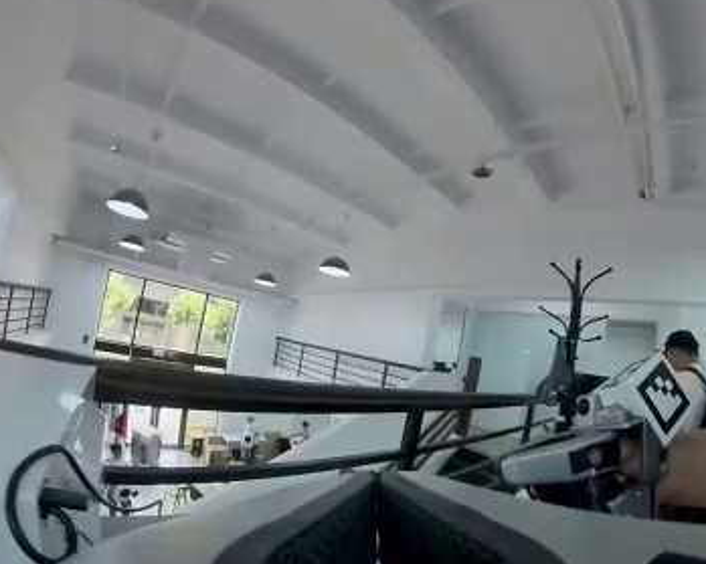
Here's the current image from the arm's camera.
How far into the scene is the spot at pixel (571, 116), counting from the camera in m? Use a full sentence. In this image, the depth of the spot at pixel (571, 116) is roughly 2.42 m.
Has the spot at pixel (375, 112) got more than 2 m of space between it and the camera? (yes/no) Yes.
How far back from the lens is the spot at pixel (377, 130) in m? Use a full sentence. The image puts the spot at pixel (377, 130) at a depth of 3.51 m.
